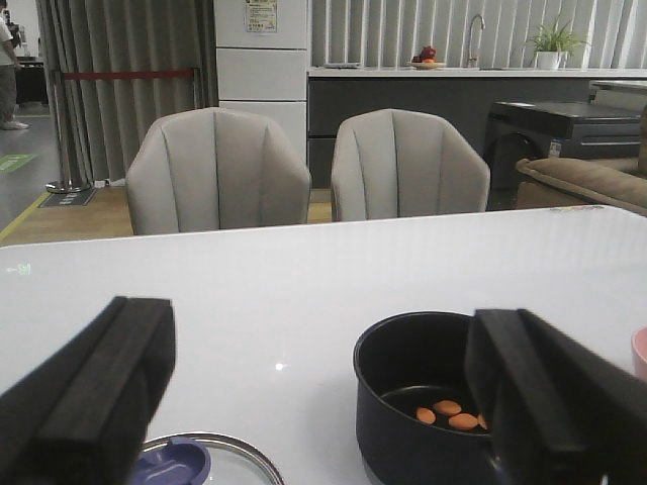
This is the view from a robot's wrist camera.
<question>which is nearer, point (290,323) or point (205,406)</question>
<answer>point (205,406)</answer>
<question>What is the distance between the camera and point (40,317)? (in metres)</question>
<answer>0.635</answer>
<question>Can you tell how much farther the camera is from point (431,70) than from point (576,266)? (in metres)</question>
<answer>2.228</answer>
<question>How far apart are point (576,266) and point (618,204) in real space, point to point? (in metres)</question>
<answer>0.792</answer>
